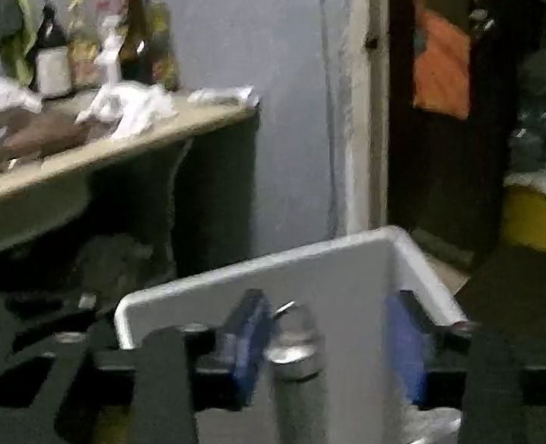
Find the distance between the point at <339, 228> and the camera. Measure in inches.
42.2 inches

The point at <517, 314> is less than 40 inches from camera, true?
Yes

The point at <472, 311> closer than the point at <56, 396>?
No

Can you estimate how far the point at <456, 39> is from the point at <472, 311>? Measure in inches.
52.3 inches

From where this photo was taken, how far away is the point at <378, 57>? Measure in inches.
36.5 inches

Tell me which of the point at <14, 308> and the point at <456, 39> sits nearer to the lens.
The point at <14, 308>

